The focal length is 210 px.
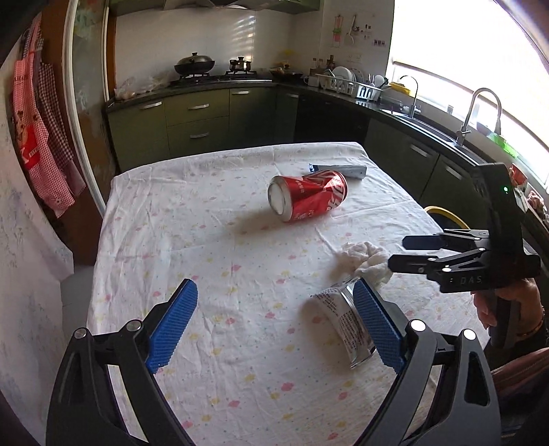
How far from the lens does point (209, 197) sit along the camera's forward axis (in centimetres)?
33.4

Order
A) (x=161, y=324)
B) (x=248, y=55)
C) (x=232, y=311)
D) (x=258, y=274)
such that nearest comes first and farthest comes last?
1. (x=161, y=324)
2. (x=232, y=311)
3. (x=258, y=274)
4. (x=248, y=55)

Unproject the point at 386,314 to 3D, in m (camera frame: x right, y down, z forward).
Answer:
(0.050, 0.039, 0.078)

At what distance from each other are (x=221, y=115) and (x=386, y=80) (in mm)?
1222

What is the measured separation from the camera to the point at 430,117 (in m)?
0.95

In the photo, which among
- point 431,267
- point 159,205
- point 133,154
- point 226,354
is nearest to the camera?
point 431,267

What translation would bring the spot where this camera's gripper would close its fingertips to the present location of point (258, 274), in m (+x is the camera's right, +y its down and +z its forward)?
(-0.015, 0.020, 0.106)

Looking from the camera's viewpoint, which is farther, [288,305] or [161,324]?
[288,305]

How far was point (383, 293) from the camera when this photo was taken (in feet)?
0.73

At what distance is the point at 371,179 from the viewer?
42.9 cm

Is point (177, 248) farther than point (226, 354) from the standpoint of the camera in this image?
Yes

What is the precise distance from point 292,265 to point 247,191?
0.16 m

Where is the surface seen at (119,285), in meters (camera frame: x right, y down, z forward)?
(-0.184, 0.071, 0.199)

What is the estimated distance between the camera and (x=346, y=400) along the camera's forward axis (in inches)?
5.32

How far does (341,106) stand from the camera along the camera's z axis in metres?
0.99

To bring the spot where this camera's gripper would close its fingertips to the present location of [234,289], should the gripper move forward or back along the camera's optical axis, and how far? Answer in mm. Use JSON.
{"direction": "forward", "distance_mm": 89}

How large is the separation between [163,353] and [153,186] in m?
0.34

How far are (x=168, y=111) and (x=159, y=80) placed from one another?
19.26 inches

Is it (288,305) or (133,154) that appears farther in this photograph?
(133,154)

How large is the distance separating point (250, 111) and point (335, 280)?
151.3 cm

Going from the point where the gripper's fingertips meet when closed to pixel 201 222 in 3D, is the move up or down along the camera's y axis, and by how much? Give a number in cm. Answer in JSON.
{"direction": "up", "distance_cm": 4.1}

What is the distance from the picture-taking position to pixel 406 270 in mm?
170

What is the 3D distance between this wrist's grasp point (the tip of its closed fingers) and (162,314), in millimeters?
71

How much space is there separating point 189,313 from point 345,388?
6.25 inches

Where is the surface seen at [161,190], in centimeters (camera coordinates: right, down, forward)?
(-19.7, -6.3, 33.6)

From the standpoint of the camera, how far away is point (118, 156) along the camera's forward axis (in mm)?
1108

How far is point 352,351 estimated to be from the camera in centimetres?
16.0
